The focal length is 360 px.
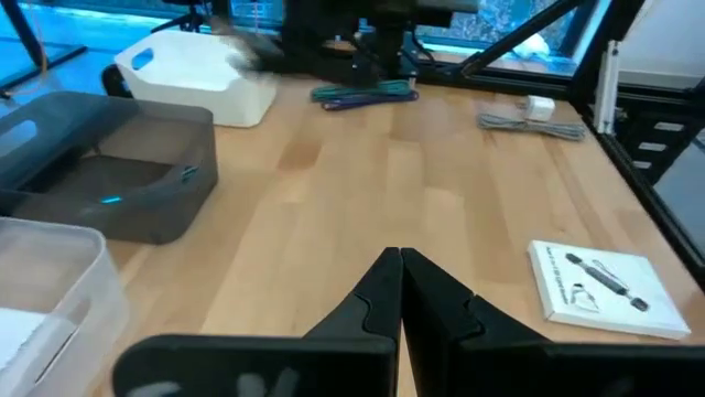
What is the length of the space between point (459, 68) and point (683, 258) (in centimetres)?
44.9

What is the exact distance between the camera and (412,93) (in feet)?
2.026

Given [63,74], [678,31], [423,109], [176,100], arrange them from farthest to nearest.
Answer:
[63,74], [678,31], [423,109], [176,100]

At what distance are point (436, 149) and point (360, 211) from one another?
6.89 inches

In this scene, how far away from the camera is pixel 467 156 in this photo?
506 millimetres

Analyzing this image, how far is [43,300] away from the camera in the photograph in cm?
29.7

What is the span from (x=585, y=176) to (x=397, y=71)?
0.359 metres

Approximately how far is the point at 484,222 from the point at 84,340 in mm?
380

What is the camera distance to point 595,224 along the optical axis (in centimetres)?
42.0

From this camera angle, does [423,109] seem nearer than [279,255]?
No

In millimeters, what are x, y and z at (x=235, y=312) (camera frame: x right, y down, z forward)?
(-103, 94, 304)

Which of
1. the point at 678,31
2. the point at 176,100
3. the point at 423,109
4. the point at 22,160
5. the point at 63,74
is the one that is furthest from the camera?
the point at 63,74

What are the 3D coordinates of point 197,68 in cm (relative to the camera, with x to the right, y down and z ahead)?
(-25.9, -21.9, 58.2)

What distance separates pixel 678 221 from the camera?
42.9 centimetres

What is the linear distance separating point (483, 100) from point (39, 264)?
0.653m

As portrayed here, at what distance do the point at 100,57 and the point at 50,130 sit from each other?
3.001 meters

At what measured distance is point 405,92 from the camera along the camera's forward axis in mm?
612

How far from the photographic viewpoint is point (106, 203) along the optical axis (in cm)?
32.7

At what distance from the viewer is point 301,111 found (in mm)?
563

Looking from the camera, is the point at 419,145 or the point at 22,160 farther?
the point at 419,145

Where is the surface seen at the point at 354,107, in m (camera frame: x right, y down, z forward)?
(-0.003, -0.156, 0.587)

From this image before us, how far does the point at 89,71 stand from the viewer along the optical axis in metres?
2.521
